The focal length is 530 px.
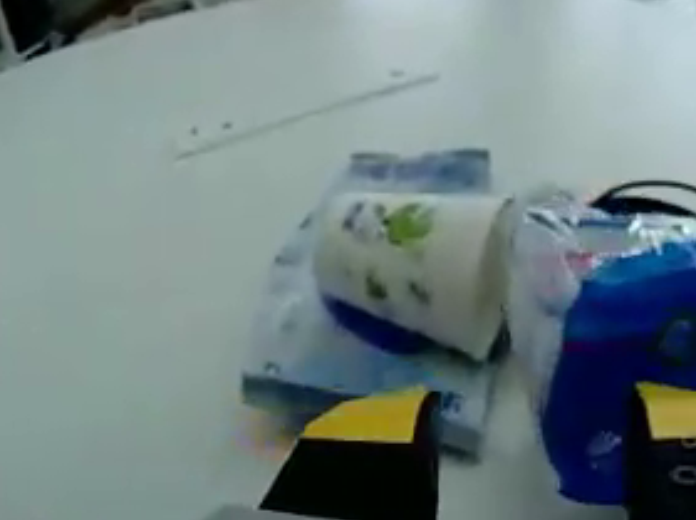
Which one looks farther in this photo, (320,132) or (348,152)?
(320,132)

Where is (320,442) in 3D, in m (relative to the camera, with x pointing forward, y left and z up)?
(0.097, 0.007, -0.034)

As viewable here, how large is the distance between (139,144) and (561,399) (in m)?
0.450

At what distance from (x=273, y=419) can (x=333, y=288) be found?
0.226 feet

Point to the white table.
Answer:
[43,201]

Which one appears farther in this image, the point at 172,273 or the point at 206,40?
the point at 206,40

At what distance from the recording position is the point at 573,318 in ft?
0.416

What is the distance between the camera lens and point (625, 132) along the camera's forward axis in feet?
1.329

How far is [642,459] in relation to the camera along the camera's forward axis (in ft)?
0.258

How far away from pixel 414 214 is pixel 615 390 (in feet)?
0.389

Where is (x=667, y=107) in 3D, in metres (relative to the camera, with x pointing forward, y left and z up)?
(0.440, -0.316, 0.149)

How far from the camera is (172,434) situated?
0.768 ft

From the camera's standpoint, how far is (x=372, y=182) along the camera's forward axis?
35.5cm

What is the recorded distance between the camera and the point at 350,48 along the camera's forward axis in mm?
636

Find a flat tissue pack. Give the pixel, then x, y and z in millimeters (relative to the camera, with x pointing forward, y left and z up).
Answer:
(320, 347), at (253, 14, -42)

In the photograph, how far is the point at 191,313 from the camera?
0.296 metres

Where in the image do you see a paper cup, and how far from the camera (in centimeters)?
[414,263], 21.7 centimeters

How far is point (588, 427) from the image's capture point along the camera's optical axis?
128mm

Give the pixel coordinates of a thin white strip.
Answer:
(303, 112)

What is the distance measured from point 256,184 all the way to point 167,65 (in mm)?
372

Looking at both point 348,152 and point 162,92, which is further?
point 162,92

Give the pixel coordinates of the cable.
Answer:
(662,199)
